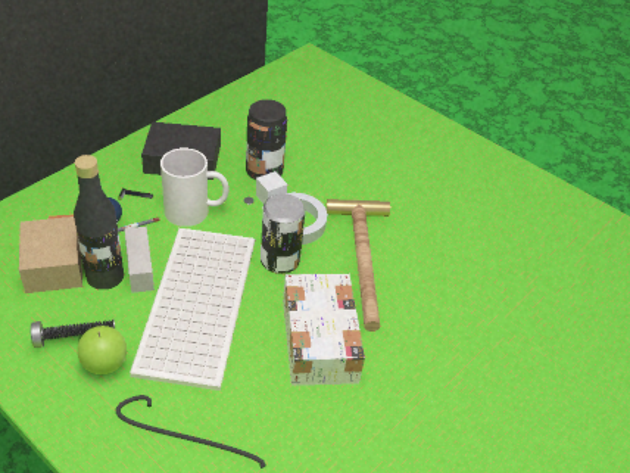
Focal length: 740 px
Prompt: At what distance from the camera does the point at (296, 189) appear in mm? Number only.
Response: 1362

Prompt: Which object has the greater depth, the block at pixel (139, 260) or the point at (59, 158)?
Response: point at (59, 158)

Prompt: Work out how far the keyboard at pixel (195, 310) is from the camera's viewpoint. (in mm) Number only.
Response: 1120

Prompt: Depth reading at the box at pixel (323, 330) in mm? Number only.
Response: 1052

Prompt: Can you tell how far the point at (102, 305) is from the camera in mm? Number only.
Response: 1127

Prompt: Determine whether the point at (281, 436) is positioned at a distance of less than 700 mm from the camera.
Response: No.

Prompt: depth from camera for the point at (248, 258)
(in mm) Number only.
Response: 1207

